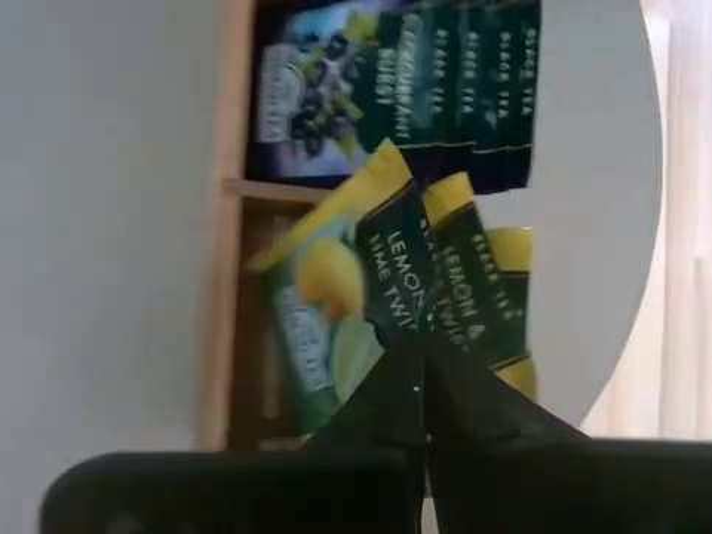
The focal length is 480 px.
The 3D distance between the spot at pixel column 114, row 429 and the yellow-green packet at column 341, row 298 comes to 10.1 centimetres.
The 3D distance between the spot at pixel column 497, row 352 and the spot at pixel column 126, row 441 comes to 13.3 centimetres.
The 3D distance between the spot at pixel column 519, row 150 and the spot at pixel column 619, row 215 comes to 13.5 centimetres.
